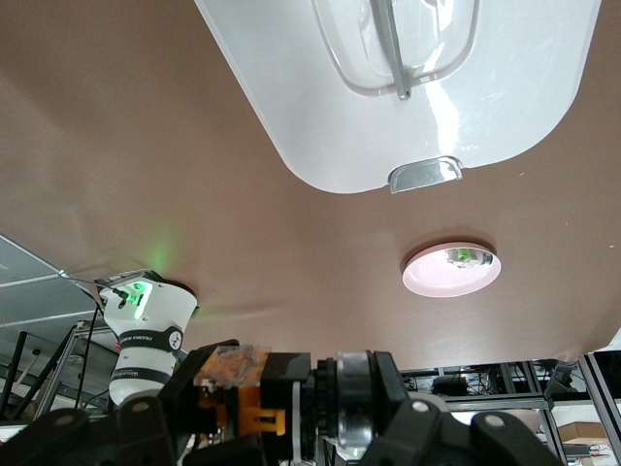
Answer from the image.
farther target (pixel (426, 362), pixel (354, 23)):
Pixel (426, 362).
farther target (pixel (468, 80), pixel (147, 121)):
Pixel (147, 121).
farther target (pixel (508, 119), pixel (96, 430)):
Pixel (508, 119).
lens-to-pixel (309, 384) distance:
129 millimeters.
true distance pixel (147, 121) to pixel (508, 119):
420 millimeters.
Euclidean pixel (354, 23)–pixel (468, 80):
92 millimeters.
